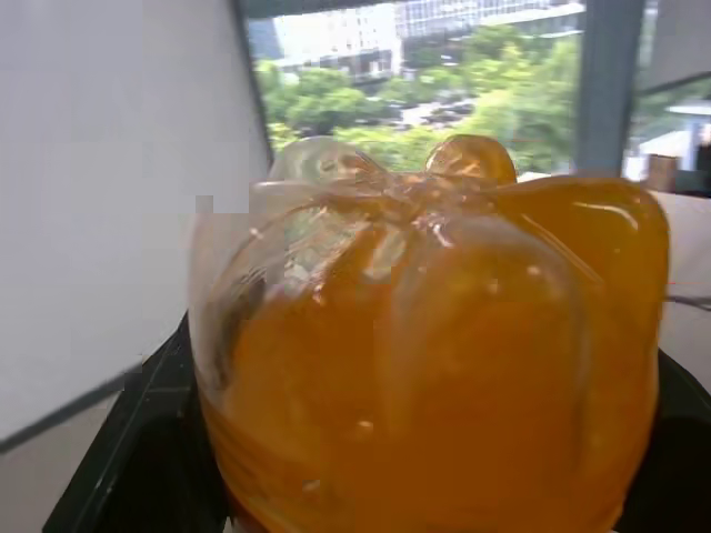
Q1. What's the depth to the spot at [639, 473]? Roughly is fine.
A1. ~6 cm

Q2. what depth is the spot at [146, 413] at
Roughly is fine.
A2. ~6 cm

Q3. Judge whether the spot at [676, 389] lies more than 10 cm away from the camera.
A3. no

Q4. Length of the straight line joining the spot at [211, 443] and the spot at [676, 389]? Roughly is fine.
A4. ~7 cm

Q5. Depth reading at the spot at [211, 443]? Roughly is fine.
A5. ~6 cm

